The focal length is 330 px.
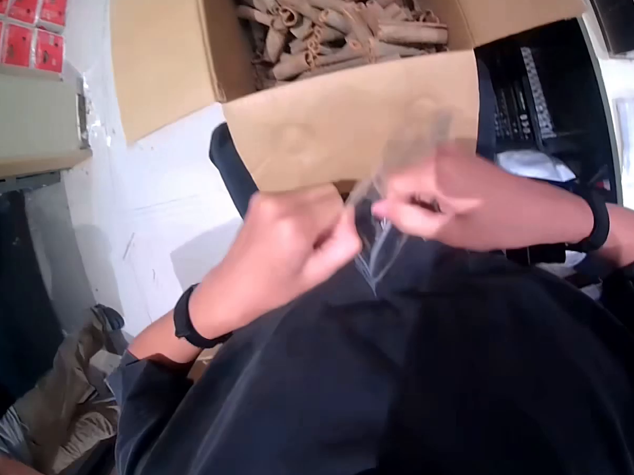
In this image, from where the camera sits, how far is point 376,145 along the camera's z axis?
0.394m

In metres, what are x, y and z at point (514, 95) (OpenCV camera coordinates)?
(0.436, -0.314, 0.575)

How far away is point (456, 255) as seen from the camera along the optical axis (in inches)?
12.58

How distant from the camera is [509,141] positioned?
681 millimetres

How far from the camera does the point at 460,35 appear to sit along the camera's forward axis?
34.5 centimetres

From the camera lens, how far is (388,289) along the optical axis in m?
0.301

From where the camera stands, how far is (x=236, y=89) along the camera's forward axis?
0.499 m

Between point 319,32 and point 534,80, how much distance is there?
0.686 metres

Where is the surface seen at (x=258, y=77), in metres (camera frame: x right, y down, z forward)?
(-0.116, -0.300, 0.557)

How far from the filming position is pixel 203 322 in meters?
0.267

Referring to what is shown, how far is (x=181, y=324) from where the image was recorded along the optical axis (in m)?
0.277

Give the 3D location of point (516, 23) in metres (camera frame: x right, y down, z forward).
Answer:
(0.218, -0.239, 0.252)

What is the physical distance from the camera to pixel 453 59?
327mm
